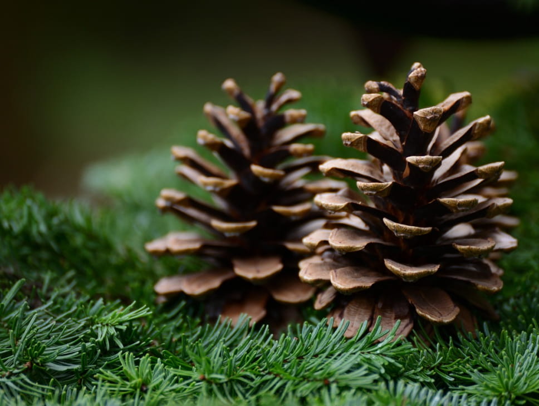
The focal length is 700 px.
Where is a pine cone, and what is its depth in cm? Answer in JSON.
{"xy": [411, 216], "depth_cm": 19.9}
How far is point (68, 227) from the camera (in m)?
0.242
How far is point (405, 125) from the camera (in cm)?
19.7
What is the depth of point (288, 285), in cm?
22.1
